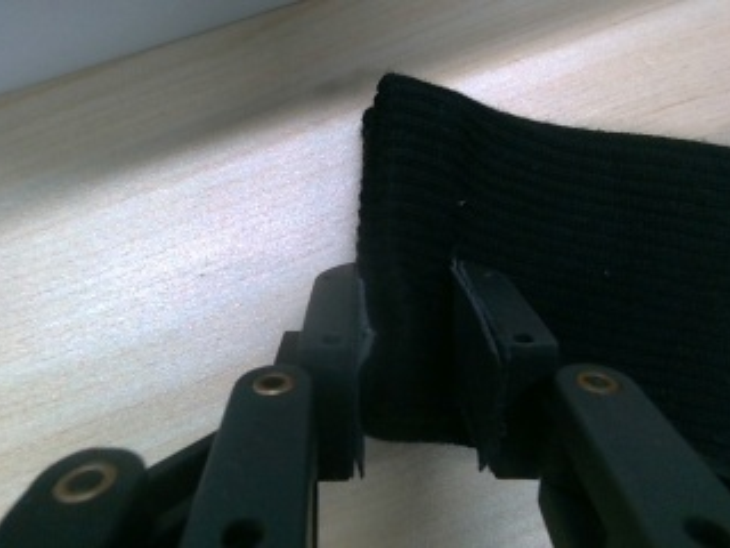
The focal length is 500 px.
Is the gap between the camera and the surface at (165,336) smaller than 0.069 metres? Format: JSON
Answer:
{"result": false}
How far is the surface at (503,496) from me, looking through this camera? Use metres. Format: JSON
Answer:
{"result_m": 0.112}
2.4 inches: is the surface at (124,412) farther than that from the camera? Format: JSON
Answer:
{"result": true}
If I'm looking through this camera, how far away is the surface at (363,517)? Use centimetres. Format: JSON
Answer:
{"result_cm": 10.9}
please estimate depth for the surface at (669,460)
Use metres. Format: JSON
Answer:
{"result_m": 0.055}
